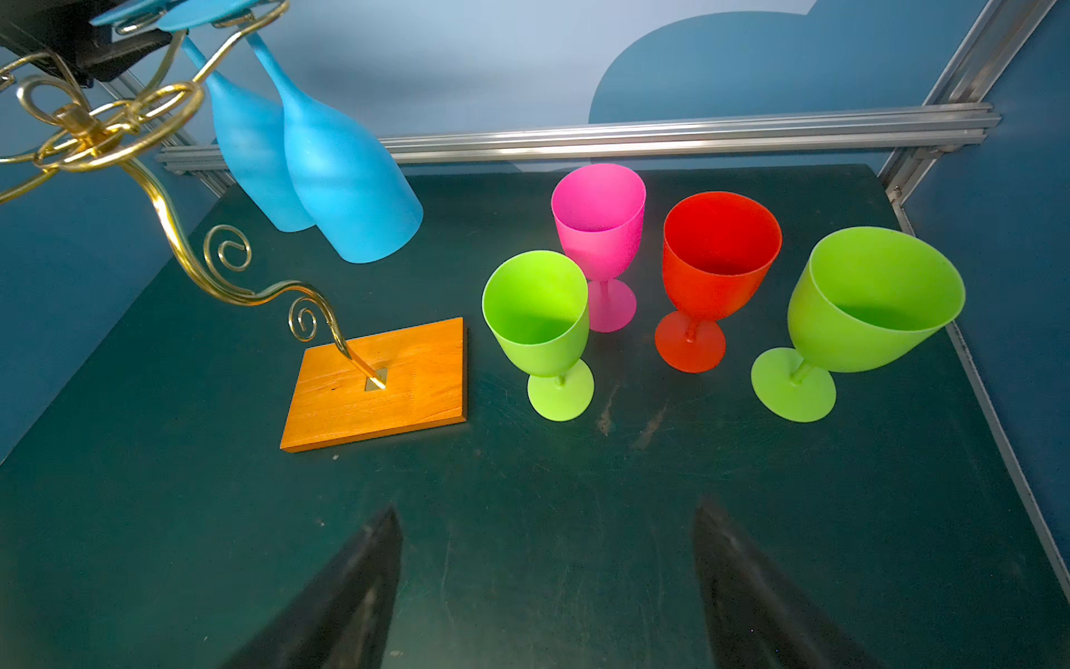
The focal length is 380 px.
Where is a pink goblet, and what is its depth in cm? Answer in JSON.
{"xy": [599, 198], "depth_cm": 37.9}
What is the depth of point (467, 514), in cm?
37.0
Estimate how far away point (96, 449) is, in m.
0.488
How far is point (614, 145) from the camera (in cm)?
52.7
